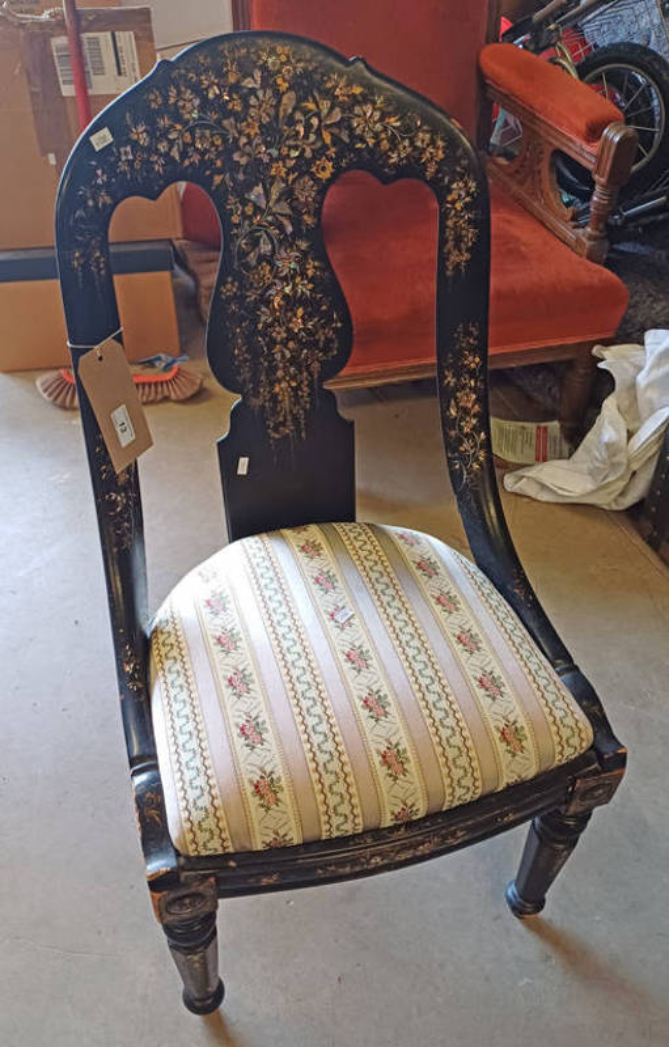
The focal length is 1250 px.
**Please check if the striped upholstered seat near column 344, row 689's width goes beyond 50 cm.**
No

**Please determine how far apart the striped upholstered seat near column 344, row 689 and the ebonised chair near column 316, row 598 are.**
11.4 cm

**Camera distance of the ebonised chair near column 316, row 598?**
120.9 cm

